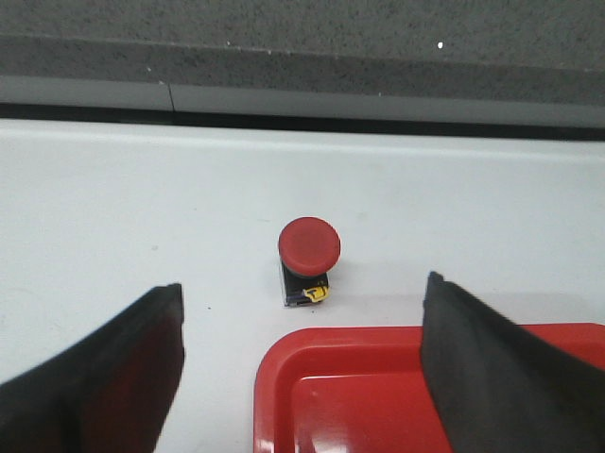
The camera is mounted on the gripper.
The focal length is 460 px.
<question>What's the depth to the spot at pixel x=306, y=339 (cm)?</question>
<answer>30.1 centimetres</answer>
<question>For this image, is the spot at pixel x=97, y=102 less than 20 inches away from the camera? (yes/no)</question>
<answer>yes</answer>
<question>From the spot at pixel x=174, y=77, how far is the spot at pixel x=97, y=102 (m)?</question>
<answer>0.084 metres</answer>
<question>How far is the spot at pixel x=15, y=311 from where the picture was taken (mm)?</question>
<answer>319 millimetres</answer>
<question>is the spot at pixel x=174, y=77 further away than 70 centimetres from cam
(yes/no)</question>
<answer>no</answer>
